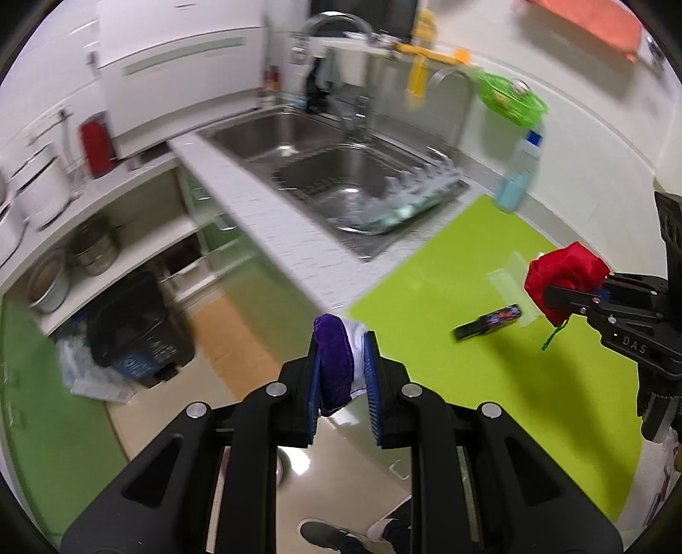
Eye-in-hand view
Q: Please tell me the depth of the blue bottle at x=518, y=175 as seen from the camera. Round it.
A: ~44 cm
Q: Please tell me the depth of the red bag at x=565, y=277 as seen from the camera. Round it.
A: ~15 cm
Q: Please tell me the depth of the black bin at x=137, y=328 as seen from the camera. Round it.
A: ~71 cm
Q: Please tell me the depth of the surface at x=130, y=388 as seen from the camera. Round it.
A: ~85 cm
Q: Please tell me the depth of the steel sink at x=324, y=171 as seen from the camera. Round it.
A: ~65 cm
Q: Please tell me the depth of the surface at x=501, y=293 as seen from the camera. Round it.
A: ~36 cm
